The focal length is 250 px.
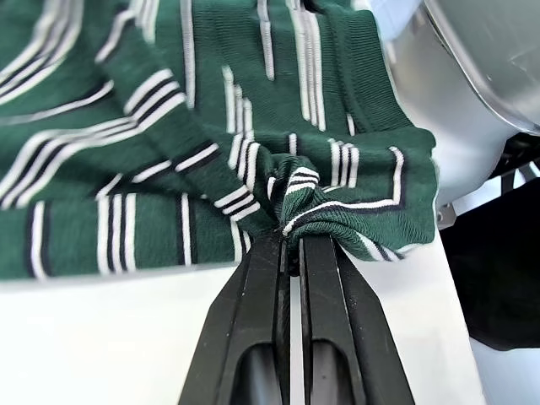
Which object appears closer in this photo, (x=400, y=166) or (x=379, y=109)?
(x=400, y=166)

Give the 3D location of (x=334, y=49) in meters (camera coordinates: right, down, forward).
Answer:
(0.038, -0.109, 0.168)

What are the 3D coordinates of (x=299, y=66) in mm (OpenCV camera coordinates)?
(14, -94, 161)

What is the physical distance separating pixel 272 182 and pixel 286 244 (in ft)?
0.113

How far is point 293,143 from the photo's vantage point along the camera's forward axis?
0.428 feet

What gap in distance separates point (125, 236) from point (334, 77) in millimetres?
152

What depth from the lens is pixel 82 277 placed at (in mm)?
105

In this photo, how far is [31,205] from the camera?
10.4 centimetres

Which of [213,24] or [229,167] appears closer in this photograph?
[229,167]

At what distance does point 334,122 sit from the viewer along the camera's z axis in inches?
7.08

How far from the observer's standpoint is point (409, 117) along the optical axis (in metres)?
0.176

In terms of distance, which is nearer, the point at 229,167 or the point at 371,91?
the point at 229,167

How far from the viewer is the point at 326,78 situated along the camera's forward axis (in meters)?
0.163

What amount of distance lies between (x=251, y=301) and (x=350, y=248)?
0.129 feet

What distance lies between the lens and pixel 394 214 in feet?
0.359

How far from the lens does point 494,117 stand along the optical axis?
16.4cm

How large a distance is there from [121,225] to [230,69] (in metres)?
0.106

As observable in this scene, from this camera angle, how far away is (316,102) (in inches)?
6.89

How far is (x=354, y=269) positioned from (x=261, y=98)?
0.406 ft

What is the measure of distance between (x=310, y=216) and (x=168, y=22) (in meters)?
0.141

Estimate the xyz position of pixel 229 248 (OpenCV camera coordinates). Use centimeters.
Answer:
(-1.9, 1.3, 10.5)
